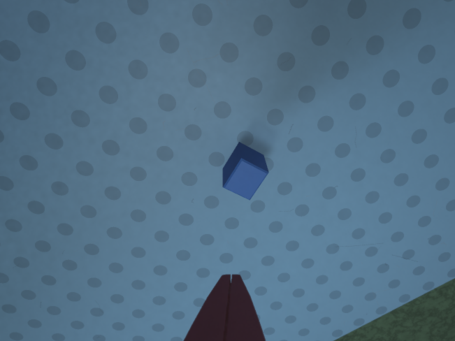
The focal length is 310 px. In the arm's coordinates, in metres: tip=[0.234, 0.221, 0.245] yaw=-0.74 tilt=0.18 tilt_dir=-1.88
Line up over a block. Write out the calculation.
Block: at (244, 171)
Going straight down, the gripper lands at: (226, 148)
Error right in the image ≈ 0.015 m
Error up in the image ≈ -0.006 m
Image right, in the arm's axes = (cos(yaw), sin(yaw)) = (cos(-0.74), sin(-0.74)) = (0.738, -0.674)
Image up, in the arm's axes = (-sin(yaw), cos(yaw)) = (0.674, 0.738)
Move = error right × image right + error up × image up = 0.015 × (0.738, -0.674) + (-0.006) × (0.674, 0.738) = (0.007, -0.015) m
New position = tip + move = (0.234, 0.221) + (0.007, -0.015) = (0.241, 0.206) m
Distance to move = √(0.007² + (-0.015)²) = 0.017 m
Lined up before moving (within 0.02 m)? 0.017 < 0.02, so yes
